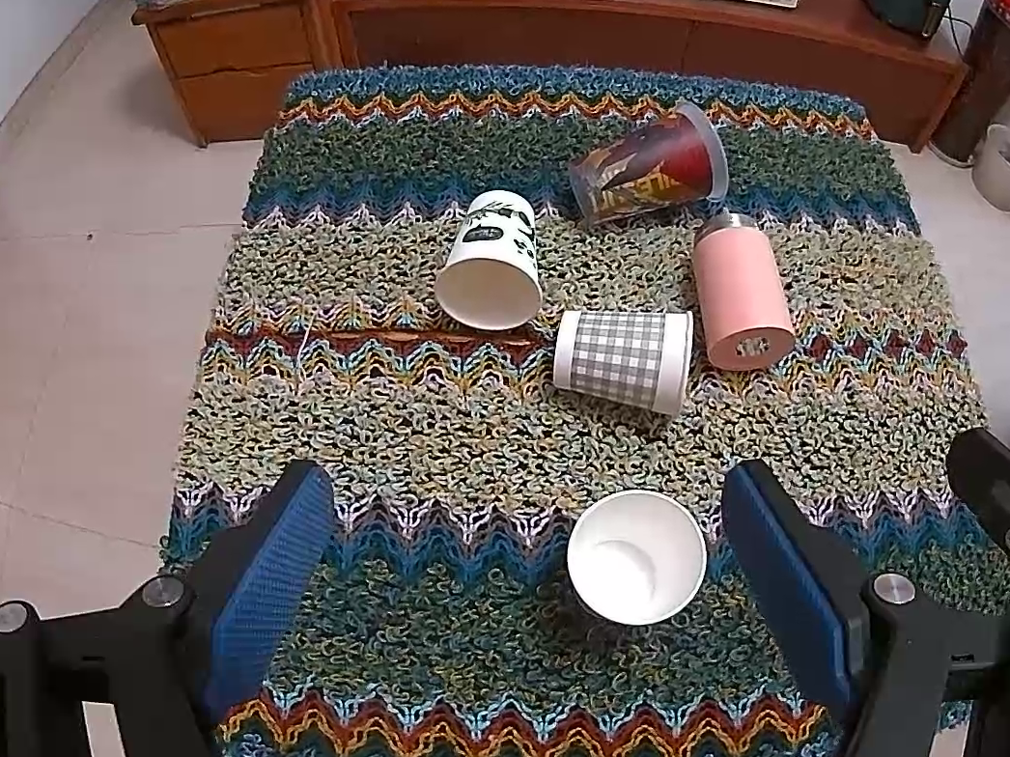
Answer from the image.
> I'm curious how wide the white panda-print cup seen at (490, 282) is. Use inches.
Somewhere near 2.4 inches.
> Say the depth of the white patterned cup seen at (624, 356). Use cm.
Roughly 36.4 centimetres from the viewpoint.
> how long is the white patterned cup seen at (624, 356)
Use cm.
8.5 centimetres or so.
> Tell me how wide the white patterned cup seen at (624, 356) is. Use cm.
Close to 5.7 centimetres.
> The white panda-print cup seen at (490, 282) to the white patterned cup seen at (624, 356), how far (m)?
That's roughly 0.102 metres.
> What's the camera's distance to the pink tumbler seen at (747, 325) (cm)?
37.4 centimetres.
